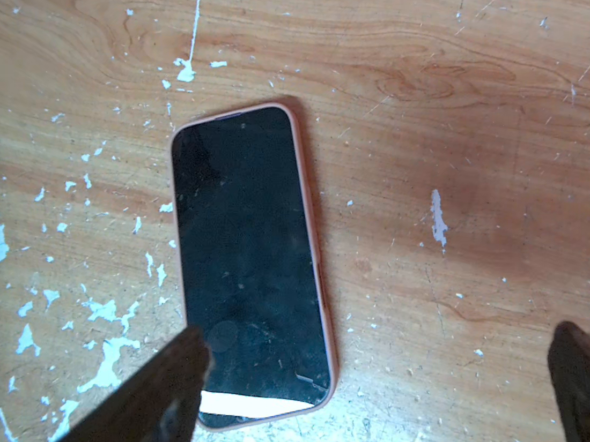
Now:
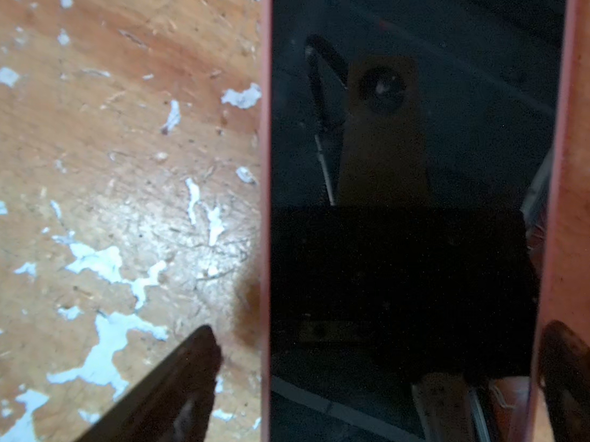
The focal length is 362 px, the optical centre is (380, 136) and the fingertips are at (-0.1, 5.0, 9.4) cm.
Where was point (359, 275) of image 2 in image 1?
[228, 277]
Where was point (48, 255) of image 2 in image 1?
[79, 314]
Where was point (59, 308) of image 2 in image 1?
[84, 344]
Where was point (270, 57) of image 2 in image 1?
[174, 184]
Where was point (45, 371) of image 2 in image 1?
[76, 385]
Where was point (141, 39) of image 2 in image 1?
[122, 193]
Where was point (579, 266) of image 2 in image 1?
[345, 245]
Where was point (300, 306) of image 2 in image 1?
[201, 304]
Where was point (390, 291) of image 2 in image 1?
[245, 281]
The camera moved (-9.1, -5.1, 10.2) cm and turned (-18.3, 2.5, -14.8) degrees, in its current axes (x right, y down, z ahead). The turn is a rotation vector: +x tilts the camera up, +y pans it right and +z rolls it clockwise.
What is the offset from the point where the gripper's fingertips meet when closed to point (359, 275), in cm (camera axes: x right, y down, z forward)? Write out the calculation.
In image 1: (228, 277)
Lens distortion: small
Without the rotation = (228, 277) rotated by (18.3, -2.5, 14.8) degrees = (202, 114)
Shift in y = 114 - 275 = -161 px
Pixels from centre = 114 - 136 = -22 px
Depth = (focal length * move down - pixels from centre * move ahead) / shift = (362 * (-5.1) - (-22) * 10.2) / (-161) = (-1846.2 - (-224.4)) / (-161) = -1621.8 / (-161) = 10.1 cm
Right of the camera: about -0.6 cm
Down from the camera: about 3.7 cm
From the fingertips = (right, down, depth) - fingertips = (-0.6, 3.7, 10.1) - (-0.1, 5.0, 9.4) = (-0.5, -1.3, 0.7) cm
Would the fingertips close on that exact spot? maybe
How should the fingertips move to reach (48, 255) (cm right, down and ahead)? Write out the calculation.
In image 1: (79, 314)
Lens distortion: small
Without the rotation = (79, 314) rotated by (18.3, -2.5, 14.8) degrees = (52, 112)
Shift in y = 112 - 255 = -143 px
Pixels from centre = 112 - 136 = -24 px
Depth = (focal length * move down - pixels from centre * move ahead) / shift = (362 * (-5.1) - (-24) * 10.2) / (-143) = (-1846.2 - (-244.8)) / (-143) = -1601.4 / (-143) = 11.2 cm
Right of the camera: about -10.3 cm
Down from the camera: about 3.5 cm
From the fingertips = (right, down, depth) - fingertips = (-10.3, 3.5, 11.2) - (-0.1, 5.0, 9.4) = (-10.2, -1.5, 1.8) cm
Would the fingertips close on that exact spot? no
